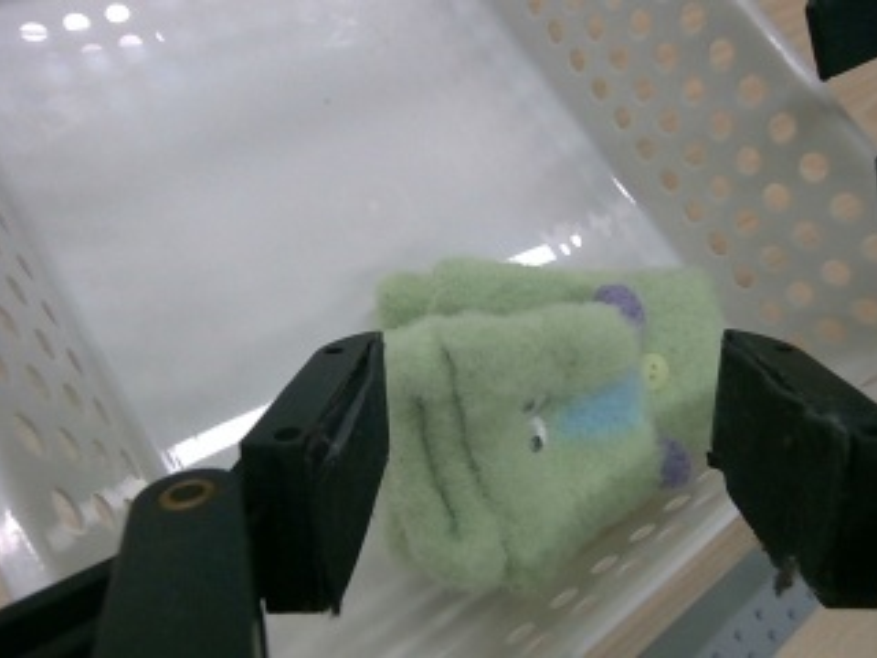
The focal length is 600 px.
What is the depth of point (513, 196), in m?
0.23
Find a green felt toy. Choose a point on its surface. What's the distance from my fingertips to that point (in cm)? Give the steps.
Where the fingertips would meet: pixel (557, 368), depth ≈ 11.4 cm
Green felt toy: pixel (552, 363), depth ≈ 14.8 cm
Ahead = object depth − fingertip depth = 14.8 − 11.4 = 3.4 cm
Right of the fingertips ≈ 0.2 cm
Down from the fingertips ≈ 0.1 cm
Total distance = √(ahead² + right² + down²) = √(3.4² + 0.2² + 0.1²) = 3.4 cm
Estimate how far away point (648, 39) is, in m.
0.21
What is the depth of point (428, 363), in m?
0.14
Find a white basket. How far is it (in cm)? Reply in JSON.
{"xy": [206, 157], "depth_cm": 20.1}
